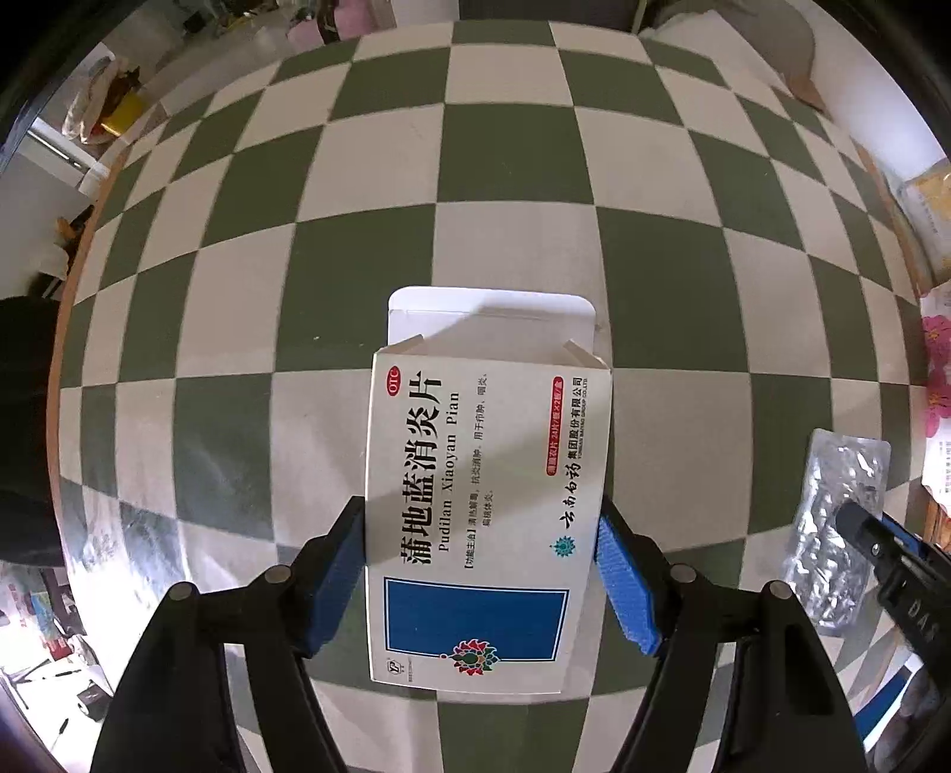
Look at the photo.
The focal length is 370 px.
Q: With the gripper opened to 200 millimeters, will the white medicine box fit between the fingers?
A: yes
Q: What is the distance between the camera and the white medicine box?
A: 98 millimeters
